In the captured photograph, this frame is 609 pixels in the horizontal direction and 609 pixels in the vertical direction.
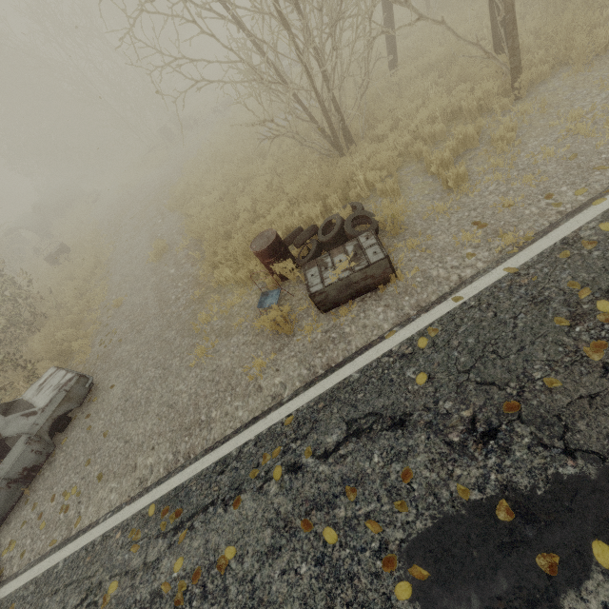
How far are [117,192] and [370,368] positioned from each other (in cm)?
2509

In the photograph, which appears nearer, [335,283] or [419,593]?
[419,593]

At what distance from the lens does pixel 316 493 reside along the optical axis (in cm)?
320

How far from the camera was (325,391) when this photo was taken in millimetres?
3926

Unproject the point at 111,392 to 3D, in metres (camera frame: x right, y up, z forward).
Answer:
(-4.19, -1.92, 6.62)

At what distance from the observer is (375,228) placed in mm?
5133

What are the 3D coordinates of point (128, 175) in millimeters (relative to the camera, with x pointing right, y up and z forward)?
(-12387, 9097, 21484)

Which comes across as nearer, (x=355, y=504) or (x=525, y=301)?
(x=355, y=504)

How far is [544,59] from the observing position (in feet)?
19.6

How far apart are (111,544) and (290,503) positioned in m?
2.80

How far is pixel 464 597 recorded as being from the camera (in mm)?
2240

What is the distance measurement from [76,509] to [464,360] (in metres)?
6.40

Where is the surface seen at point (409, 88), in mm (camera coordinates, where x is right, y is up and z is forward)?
(2753, 5643, 7973)

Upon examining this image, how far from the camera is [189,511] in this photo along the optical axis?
12.5 ft

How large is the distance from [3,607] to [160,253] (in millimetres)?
8807

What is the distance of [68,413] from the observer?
698 cm

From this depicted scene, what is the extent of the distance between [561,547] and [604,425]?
988 mm

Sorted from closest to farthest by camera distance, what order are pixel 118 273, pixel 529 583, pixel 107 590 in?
pixel 529 583 → pixel 107 590 → pixel 118 273

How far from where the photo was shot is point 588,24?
214 inches

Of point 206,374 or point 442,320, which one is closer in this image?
point 442,320

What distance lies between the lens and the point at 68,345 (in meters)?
9.30

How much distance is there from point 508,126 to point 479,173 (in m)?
1.07

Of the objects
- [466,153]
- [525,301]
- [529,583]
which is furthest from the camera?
[466,153]
